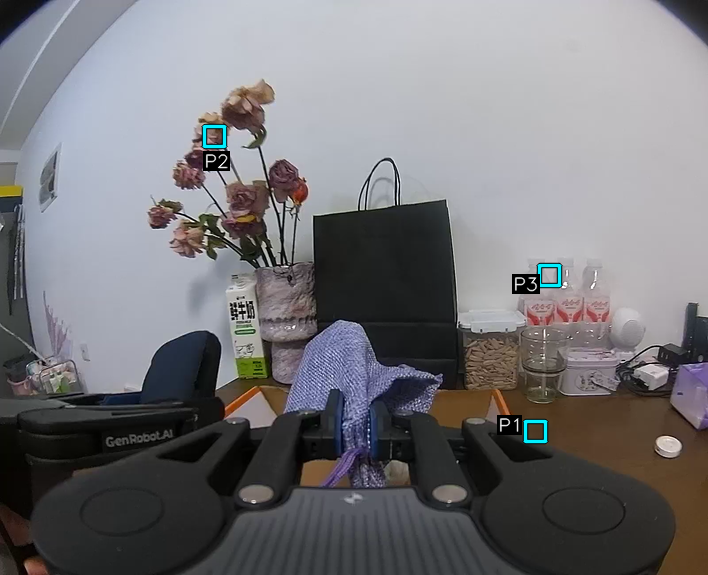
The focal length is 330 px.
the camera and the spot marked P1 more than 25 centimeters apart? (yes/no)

Yes

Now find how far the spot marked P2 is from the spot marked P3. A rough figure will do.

68 centimeters

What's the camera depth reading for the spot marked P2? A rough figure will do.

50 centimeters

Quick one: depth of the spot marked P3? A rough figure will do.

55 centimeters

